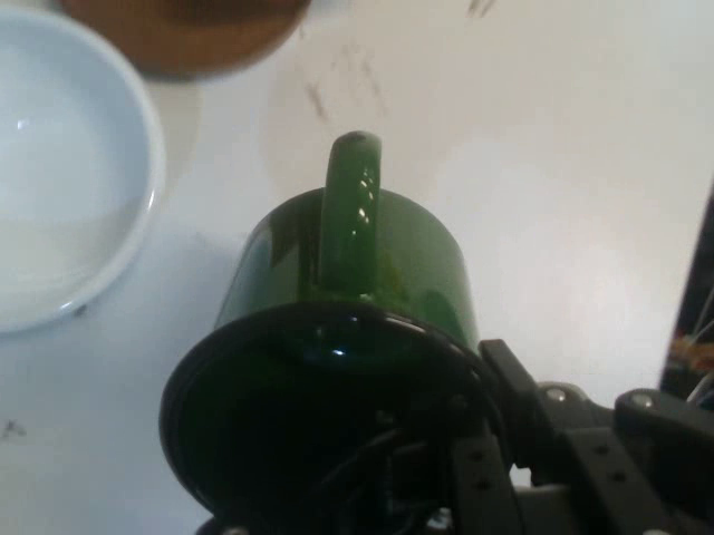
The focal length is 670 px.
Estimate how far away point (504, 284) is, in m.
0.365
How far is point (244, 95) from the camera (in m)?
0.369
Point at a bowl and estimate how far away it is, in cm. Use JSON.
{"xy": [83, 155], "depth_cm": 35.4}
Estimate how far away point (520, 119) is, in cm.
37.5
